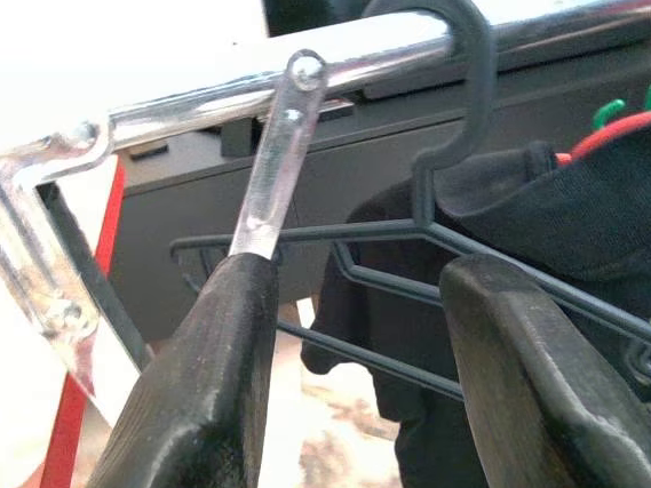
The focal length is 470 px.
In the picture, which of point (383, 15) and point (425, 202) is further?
point (425, 202)

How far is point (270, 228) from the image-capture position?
0.141 metres

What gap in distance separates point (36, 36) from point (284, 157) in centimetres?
104.3

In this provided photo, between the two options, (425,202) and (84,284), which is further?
(425,202)

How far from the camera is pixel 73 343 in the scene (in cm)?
14.9

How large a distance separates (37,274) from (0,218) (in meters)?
0.019

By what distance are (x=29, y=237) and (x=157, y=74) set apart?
0.060 meters

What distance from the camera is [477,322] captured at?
7.9cm

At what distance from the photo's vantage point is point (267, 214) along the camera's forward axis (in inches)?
5.47

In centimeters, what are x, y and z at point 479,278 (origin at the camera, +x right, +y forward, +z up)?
(2.8, 8.3, -0.6)

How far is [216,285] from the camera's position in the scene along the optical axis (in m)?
0.081

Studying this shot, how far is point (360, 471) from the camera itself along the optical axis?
0.853 m

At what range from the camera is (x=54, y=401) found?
16.1cm

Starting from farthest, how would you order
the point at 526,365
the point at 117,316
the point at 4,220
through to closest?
the point at 117,316 → the point at 4,220 → the point at 526,365

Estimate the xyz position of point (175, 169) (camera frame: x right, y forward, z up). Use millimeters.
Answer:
(-247, 772, 123)

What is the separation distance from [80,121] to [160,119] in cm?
2.1

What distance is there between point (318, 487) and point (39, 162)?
2.788 feet

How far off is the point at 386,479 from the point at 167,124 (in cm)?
85.2

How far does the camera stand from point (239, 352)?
0.064 metres

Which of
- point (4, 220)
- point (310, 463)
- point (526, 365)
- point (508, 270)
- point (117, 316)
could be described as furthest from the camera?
point (310, 463)

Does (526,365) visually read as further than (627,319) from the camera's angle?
No

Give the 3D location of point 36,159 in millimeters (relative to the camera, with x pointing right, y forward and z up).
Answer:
(-80, 130, 24)

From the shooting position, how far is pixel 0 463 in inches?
5.69
